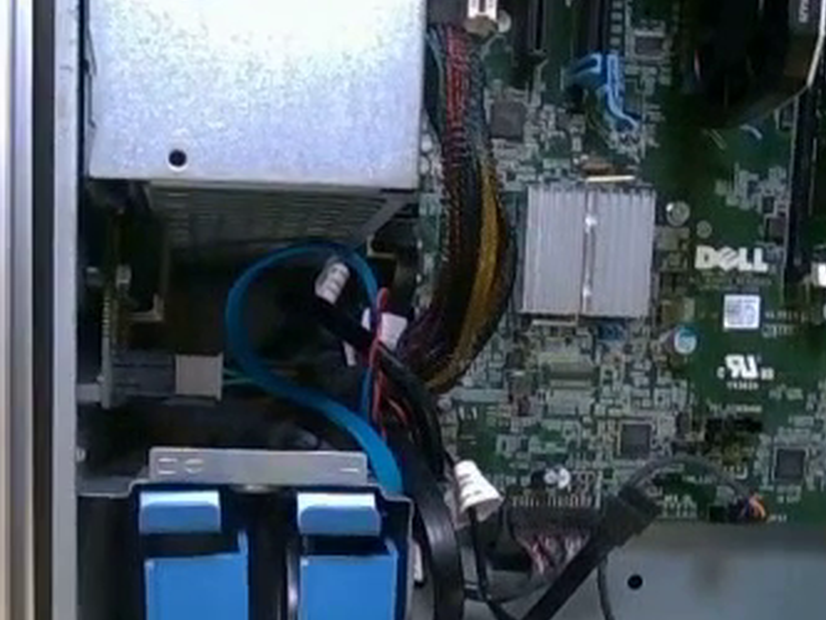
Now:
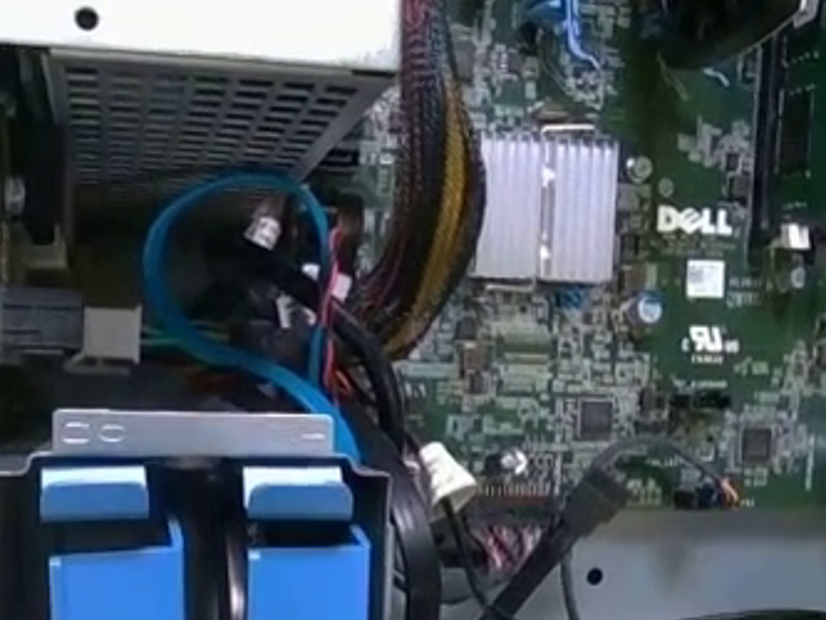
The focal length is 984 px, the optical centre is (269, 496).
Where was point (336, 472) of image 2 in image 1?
[369, 498]
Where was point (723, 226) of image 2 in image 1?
[759, 264]
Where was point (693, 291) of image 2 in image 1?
[729, 323]
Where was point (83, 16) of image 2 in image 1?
[175, 156]
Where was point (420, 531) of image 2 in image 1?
[448, 542]
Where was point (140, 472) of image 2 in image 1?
[215, 496]
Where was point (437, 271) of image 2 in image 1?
[476, 319]
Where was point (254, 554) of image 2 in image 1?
[304, 561]
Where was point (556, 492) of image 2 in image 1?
[597, 505]
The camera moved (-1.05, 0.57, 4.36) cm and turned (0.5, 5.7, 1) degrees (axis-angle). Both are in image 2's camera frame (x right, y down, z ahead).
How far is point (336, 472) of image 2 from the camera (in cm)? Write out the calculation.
Same point in image 1: (369, 498)
Lens distortion: small
Corrected for the turn = (369, 498) rotated by (-0.5, -5.7, -1) degrees = (271, 506)
Disparity in x = 271 − 336 = -65 px
Pixels from centre = 271 − 269 = 2 px
Depth = (focal length × move right − pixels from centre × move ahead) ÷ disparity = (984 × (-1.05) − 2 × 4.36) ÷ (-65) = (-1033.2 − 8.72) ÷ (-65) = -1041.92 ÷ (-65) = 16.0 cm
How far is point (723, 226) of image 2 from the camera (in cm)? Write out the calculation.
Same point in image 1: (759, 264)
Lens distortion: small
Corrected for the turn = (759, 264) rotated by (-0.5, -5.7, -1) degrees = (638, 275)
Disparity in x = 638 − 723 = -85 px
Pixels from centre = 638 − 269 = 369 px
Depth = (focal length × move right − pixels from centre × move ahead) ÷ disparity = (984 × (-1.05) − 369 × 4.36) ÷ (-85) = (-1033.2 − 1608.84) ÷ (-85) = -2642.04 ÷ (-85) = 31.1 cm
